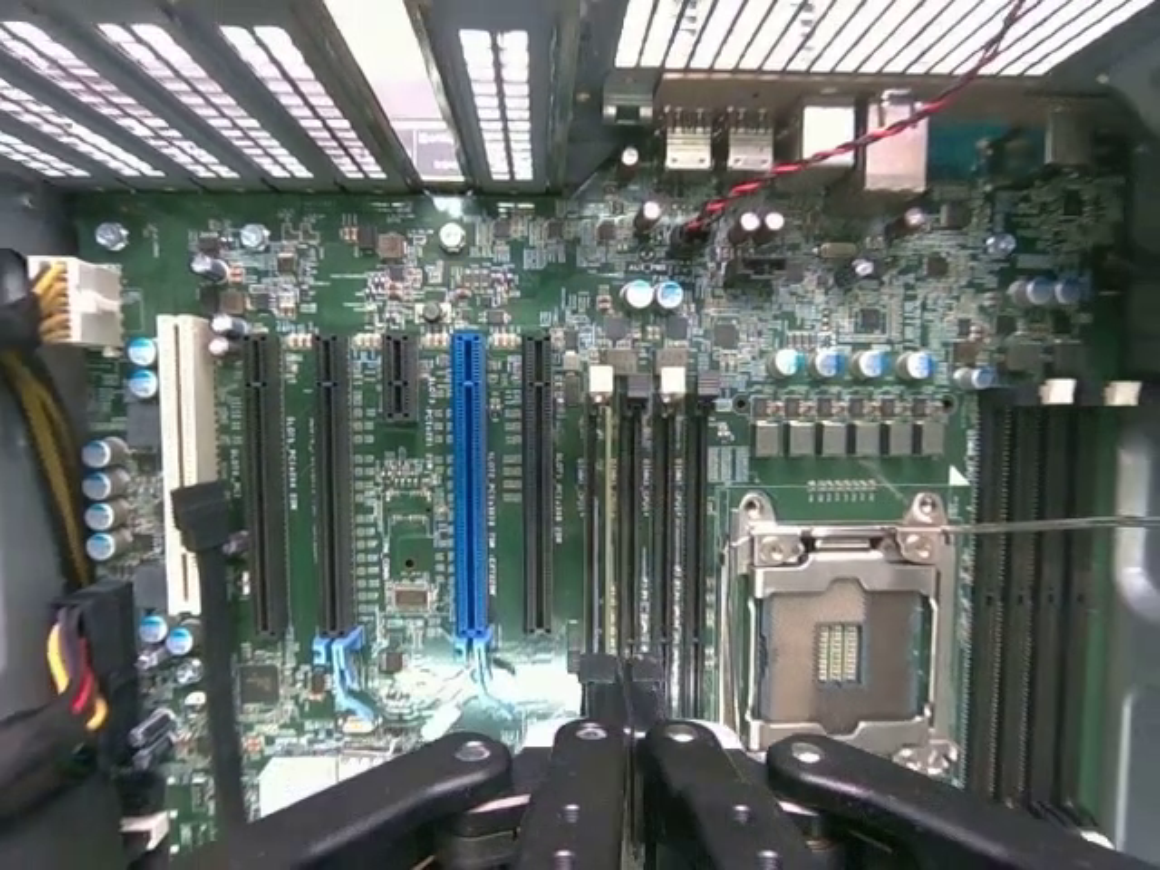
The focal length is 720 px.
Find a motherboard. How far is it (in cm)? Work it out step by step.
Position in the image: (517, 435)
Edges: (91, 525), (976, 469)
Size in the image = √((976 - 91)² + (525 - 469)²) = 887 px
Physical size ≈ 27.2 cm
Distance = focal length · physical size / size in the image = 720 · 27.2 / 887 = 22.1 cm
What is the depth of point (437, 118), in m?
0.162
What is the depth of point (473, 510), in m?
0.213
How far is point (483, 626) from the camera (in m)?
0.214
